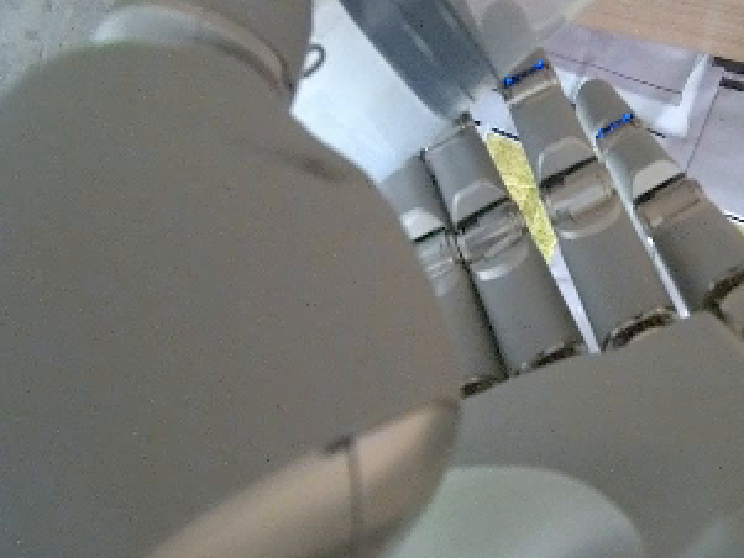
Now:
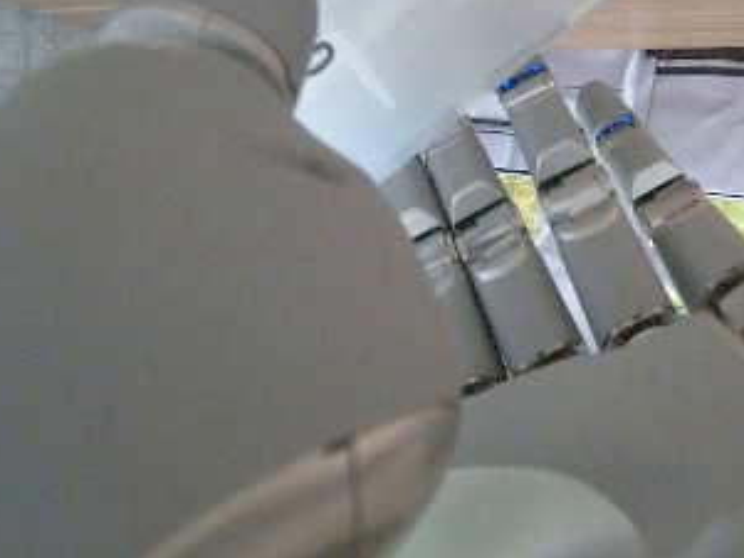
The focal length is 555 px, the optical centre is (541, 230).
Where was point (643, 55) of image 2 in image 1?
[711, 62]
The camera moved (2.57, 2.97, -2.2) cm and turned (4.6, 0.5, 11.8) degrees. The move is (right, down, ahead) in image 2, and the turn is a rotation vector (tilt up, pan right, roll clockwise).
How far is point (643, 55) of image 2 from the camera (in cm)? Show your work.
Match in image 1: (711, 62)
Lens distortion: small, but non-square pixels can throw off triangulation
Depth by eye: about 58.1 cm
